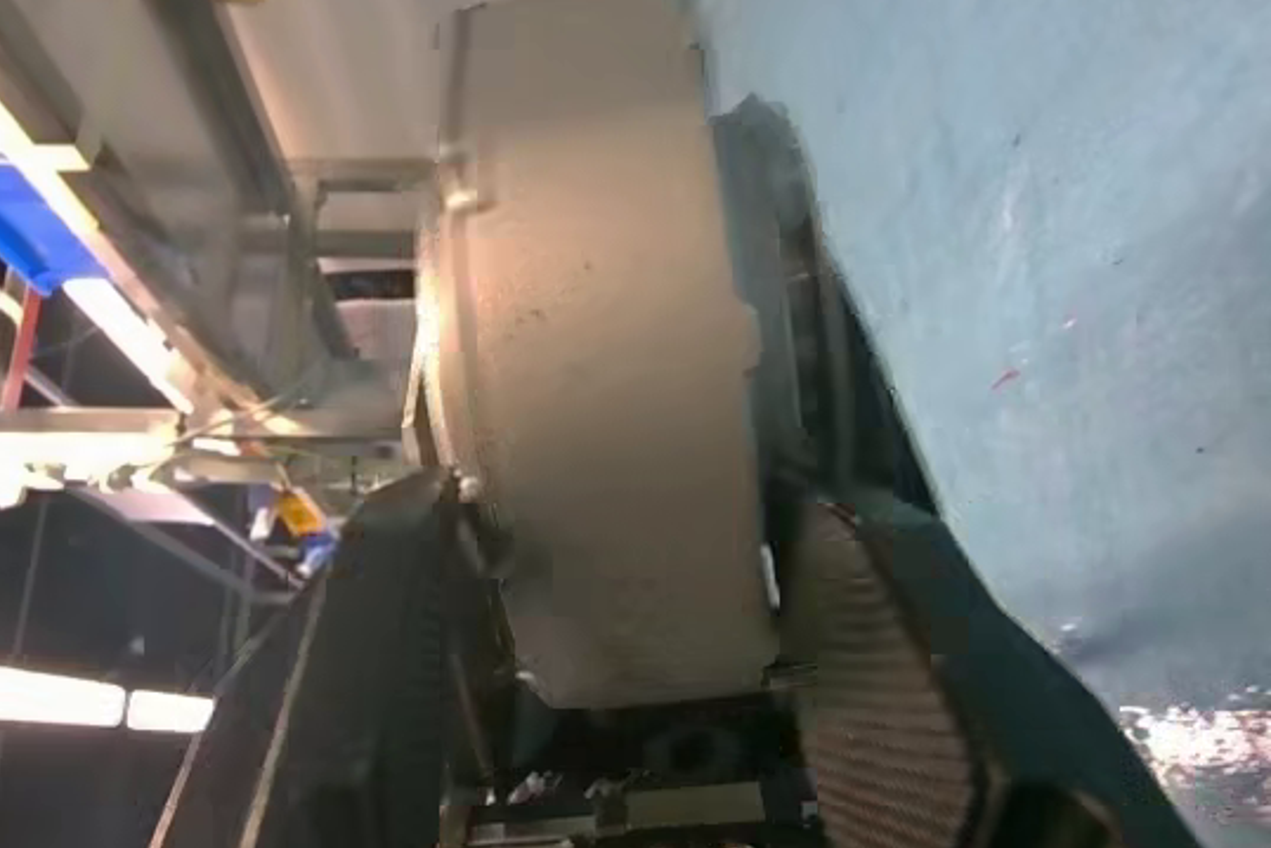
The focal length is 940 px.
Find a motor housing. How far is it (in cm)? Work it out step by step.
Position in the image: (584, 412)
Endpoints: (428, 373), (753, 325)
Span in the image = sqrt((753 - 428)^2 + (373 - 325)^2) = 329 px
Actual span ≈ 3.1 cm
Distance = focal length * actual span / span in the image = 940 * 3.1 / 329 = 8.9 cm
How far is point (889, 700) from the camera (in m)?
0.070
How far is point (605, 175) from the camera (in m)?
0.088
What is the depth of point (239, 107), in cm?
91.7
